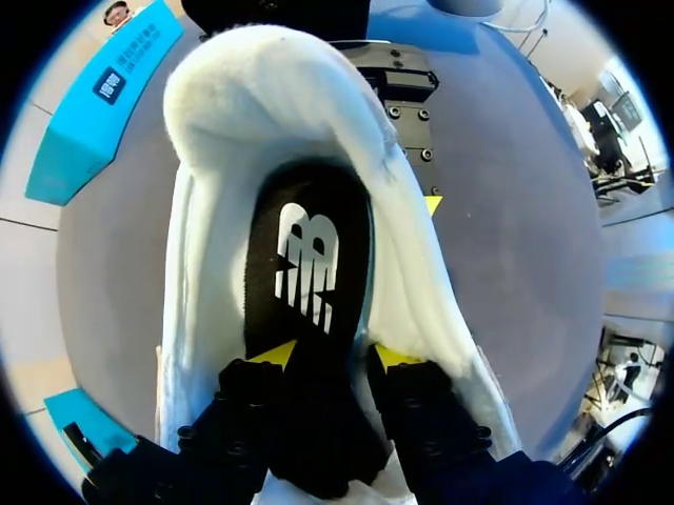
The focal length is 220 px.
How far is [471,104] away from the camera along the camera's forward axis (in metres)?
0.140

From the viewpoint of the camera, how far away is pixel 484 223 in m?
0.133

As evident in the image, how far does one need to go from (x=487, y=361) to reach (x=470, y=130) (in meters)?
0.183

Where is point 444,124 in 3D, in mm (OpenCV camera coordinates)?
(88, -107, 140)

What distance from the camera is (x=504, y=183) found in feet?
0.438

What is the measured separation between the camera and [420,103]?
0.080 metres

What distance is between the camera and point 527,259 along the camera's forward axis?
0.421ft

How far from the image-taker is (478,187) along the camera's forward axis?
0.135 meters

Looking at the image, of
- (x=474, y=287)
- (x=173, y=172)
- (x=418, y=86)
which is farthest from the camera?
(x=173, y=172)

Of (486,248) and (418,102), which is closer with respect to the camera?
(418,102)

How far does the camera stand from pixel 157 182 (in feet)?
0.501

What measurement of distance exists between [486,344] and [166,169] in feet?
1.007

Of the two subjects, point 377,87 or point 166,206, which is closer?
point 377,87

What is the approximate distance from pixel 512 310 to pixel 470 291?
4.7cm

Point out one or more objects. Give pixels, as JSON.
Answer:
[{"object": "insole", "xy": [305, 264]}]

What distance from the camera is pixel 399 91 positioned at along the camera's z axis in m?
0.072

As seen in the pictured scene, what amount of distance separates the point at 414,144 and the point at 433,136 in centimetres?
8.4

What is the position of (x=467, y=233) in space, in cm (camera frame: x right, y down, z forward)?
(9.0, -1.7, 13.3)
